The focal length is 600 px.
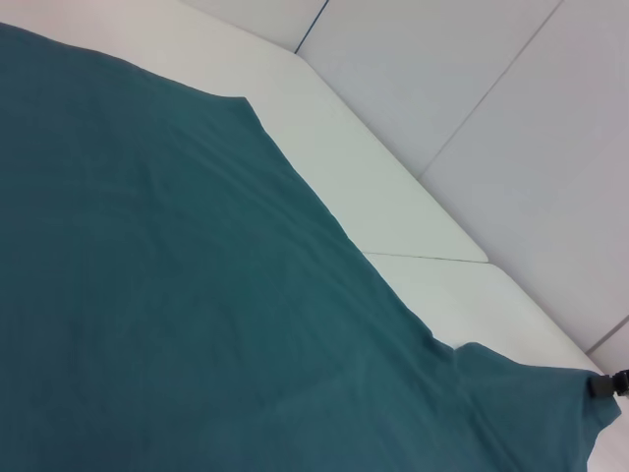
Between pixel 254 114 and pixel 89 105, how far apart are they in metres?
0.245

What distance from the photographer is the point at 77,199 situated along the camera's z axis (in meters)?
0.426

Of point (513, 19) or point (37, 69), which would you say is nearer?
point (37, 69)

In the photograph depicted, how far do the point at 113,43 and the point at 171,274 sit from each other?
37.7cm

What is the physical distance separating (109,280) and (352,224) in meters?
0.360

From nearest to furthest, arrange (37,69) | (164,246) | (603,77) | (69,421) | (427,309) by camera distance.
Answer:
1. (69,421)
2. (164,246)
3. (37,69)
4. (427,309)
5. (603,77)

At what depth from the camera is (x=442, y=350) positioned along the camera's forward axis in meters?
0.544

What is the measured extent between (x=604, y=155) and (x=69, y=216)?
709 mm

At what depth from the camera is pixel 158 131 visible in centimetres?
57.4

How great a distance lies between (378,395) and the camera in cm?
45.6

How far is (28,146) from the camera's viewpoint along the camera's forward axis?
0.440 m

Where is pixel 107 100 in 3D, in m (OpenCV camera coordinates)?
(-0.185, -0.129, 0.558)

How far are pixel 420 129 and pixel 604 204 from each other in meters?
0.318

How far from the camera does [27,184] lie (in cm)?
40.6

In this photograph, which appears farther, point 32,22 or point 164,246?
point 32,22

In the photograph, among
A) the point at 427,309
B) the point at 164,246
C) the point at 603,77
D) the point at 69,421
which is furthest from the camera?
the point at 603,77

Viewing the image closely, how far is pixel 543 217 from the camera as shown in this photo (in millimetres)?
875

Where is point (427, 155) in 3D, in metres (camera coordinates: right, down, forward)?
(0.199, -0.141, 1.002)

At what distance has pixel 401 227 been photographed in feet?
2.574

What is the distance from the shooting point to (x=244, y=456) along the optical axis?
0.337m

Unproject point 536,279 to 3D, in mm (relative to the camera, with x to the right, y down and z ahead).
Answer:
(333, 58, 879)

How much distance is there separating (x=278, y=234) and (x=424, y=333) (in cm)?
16.4

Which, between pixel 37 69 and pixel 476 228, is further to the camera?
pixel 476 228
